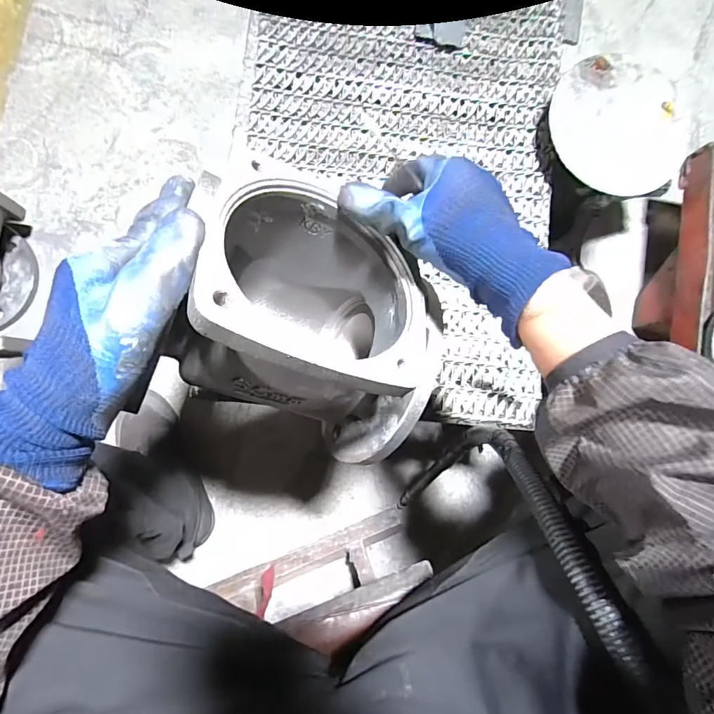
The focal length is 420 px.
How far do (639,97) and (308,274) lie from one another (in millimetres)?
450

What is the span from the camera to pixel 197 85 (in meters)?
0.70

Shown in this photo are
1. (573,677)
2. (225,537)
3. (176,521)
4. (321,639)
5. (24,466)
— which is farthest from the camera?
(225,537)

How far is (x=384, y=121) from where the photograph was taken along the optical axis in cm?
51.3

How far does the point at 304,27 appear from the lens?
50.9 centimetres

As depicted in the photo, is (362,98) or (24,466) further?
(362,98)

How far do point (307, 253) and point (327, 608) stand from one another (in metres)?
0.36

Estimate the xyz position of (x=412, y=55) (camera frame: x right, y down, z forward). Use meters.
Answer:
(0.068, -0.371, 0.517)

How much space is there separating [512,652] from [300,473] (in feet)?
1.35

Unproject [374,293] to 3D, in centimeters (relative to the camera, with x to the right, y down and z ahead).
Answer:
(1.5, -5.2, 34.3)

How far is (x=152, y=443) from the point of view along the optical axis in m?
0.59

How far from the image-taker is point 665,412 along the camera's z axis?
21.0 centimetres

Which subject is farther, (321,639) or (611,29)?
(611,29)

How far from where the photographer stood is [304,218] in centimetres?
32.0

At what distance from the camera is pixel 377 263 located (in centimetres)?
33.0

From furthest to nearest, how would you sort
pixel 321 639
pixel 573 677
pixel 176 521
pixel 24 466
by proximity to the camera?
pixel 176 521, pixel 321 639, pixel 573 677, pixel 24 466

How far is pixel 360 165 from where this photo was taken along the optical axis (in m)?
0.50

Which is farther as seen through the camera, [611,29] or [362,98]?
[611,29]

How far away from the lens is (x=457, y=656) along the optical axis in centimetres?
32.3

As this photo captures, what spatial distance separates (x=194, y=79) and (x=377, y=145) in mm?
406

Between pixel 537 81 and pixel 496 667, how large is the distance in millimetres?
621

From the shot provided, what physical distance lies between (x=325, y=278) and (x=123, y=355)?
197mm

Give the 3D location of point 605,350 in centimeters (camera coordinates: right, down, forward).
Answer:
(13.4, -0.4, 22.6)
